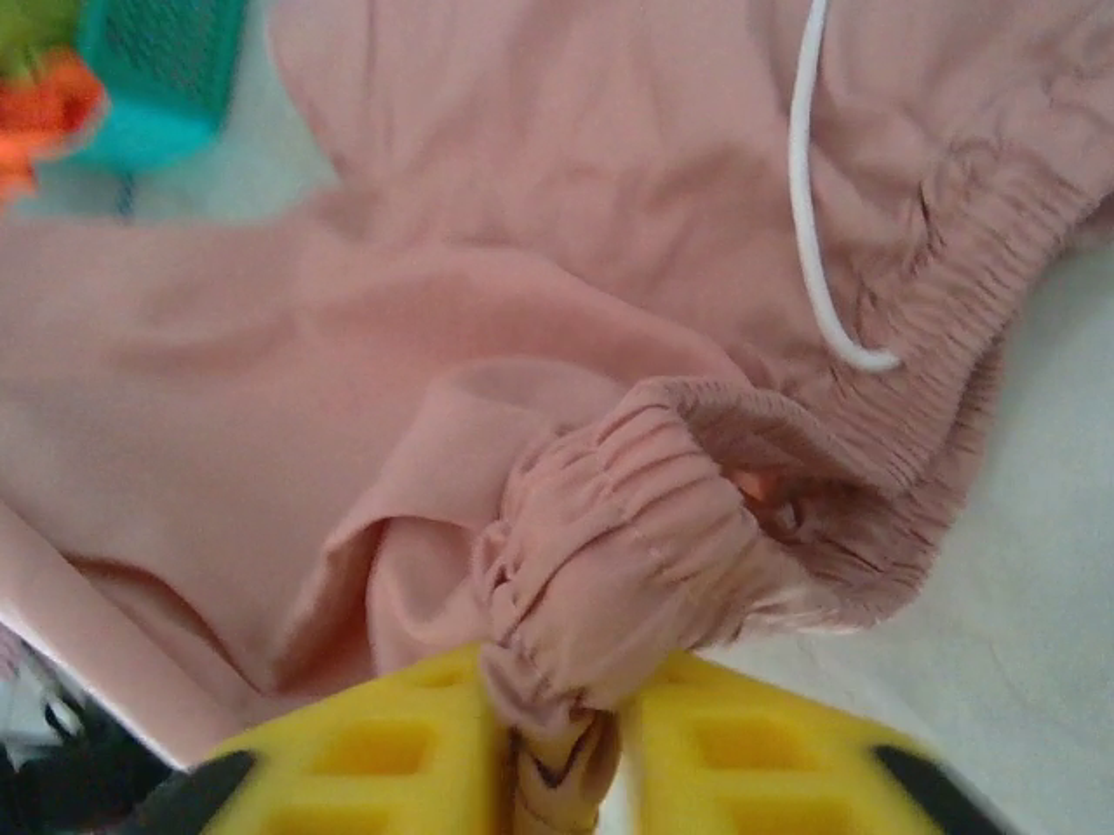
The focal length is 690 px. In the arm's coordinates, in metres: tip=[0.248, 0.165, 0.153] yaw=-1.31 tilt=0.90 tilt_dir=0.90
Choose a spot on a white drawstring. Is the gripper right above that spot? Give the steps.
White drawstring: pixel (805, 209)
Spot straight below the gripper: (843, 617)
Offset right in the picture: about 0.004 m
Offset up in the picture: about 0.125 m
Picture right, in the arm's axes = (cos(yaw), sin(yaw)) = (cos(-1.31), sin(-1.31)) = (0.258, -0.966)
Picture up, in the arm's axes = (-sin(yaw), cos(yaw)) = (0.966, 0.258)
Move = offset right * picture right + offset up * picture up = 0.004 * (0.258, -0.966) + 0.125 * (0.966, 0.258) = (0.122, 0.028) m
New position = tip + move = (0.248, 0.165) + (0.122, 0.028) = (0.370, 0.193) m
Distance to move = sqrt(0.122^2 + 0.028^2) = 0.125 m
Lined up (within 0.02 m)? 0.125 >= 0.02, so no
